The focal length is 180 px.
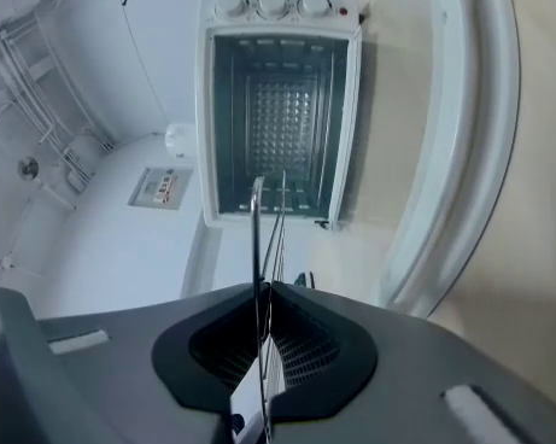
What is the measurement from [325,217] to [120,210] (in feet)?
5.80

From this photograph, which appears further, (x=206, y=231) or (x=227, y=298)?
(x=206, y=231)

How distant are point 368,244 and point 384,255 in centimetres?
4.1

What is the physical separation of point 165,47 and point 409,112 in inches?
67.96

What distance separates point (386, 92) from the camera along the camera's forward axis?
0.556ft

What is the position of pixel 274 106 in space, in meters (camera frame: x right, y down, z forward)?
(-0.009, -0.310, 0.433)

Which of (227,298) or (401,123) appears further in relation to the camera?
(401,123)

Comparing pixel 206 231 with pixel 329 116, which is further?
pixel 206 231

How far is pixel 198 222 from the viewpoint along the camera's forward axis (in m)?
1.29

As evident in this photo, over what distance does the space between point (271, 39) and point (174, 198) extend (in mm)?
1465

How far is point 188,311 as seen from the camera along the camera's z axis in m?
0.07

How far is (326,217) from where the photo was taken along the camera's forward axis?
0.34m

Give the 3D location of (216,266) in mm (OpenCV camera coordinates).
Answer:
(-445, 327, 1297)

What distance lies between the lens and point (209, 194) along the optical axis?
0.30m

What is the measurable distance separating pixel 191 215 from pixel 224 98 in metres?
1.19

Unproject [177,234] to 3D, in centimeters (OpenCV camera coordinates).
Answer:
(-72.5, 10.5, 123.8)

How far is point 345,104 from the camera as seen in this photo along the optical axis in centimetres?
23.2

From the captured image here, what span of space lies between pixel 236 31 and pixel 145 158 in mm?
1947

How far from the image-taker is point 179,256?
117.3 cm

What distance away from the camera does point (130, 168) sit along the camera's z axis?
1513 mm

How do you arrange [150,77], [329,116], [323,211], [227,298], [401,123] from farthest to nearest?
[150,77] → [323,211] → [329,116] → [401,123] → [227,298]

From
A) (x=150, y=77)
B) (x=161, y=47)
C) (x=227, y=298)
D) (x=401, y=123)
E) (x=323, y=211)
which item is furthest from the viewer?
(x=150, y=77)

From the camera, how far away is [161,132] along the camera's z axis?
1646mm
